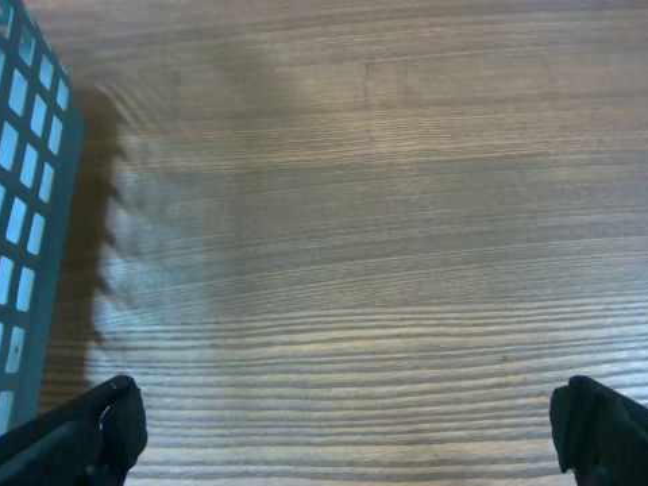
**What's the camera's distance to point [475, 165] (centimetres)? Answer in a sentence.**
Measured from the camera, point [475, 165] is 35.7 centimeters away.

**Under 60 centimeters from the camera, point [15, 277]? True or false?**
True.

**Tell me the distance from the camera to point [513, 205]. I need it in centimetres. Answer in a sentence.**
The estimated depth of point [513, 205] from the camera is 34.4 centimeters.

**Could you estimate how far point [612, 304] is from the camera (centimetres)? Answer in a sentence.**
The distance between the camera and point [612, 304] comes out to 31.7 centimeters.

